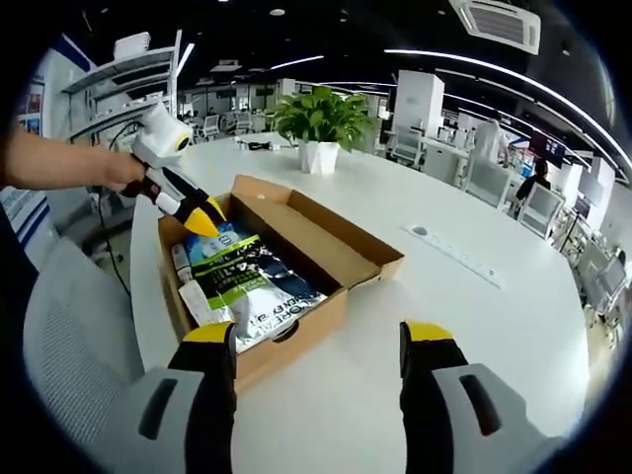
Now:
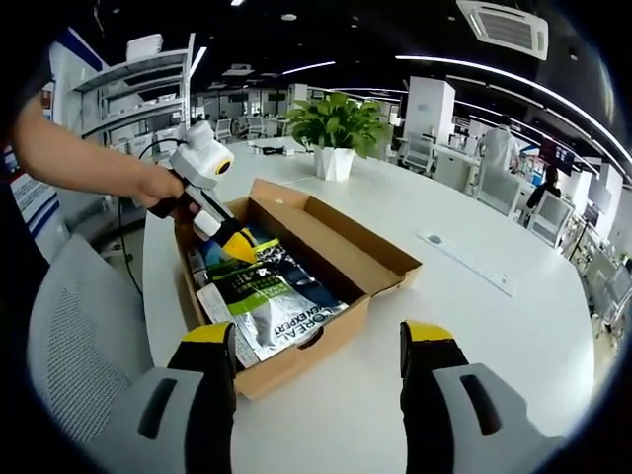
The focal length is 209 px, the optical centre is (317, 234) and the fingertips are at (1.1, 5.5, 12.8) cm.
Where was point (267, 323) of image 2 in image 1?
[244, 316]
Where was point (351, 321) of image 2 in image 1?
[329, 313]
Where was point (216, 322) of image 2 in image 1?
[199, 318]
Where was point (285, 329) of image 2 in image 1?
[262, 321]
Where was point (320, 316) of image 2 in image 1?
[297, 308]
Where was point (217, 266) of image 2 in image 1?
[201, 262]
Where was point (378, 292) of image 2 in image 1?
[357, 284]
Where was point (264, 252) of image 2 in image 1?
[245, 247]
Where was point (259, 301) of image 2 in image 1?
[237, 295]
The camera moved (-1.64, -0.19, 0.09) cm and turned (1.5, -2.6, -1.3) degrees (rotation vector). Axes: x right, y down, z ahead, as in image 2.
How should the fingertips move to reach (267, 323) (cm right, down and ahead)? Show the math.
Same point in image 1: (244, 316)
Lens distortion: too large to triangulate
Depth: about 19.2 cm
Right of the camera: about -5.0 cm
Down from the camera: about 9.0 cm
From the fingertips = (right, down, depth) - fingertips = (-5.0, 9.0, 19.2) - (1.1, 5.5, 12.8) = (-6.1, 3.5, 6.4) cm
Between the fingers? no
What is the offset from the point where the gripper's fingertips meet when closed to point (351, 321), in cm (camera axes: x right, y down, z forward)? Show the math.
Same point in image 1: (329, 313)
Lens distortion: too large to triangulate
Depth: about 19.5 cm
Right of the camera: about 3.4 cm
Down from the camera: about 8.8 cm
From the fingertips = (right, down, depth) - fingertips = (3.4, 8.8, 19.5) - (1.1, 5.5, 12.8) = (2.3, 3.3, 6.7) cm
Between the fingers? no
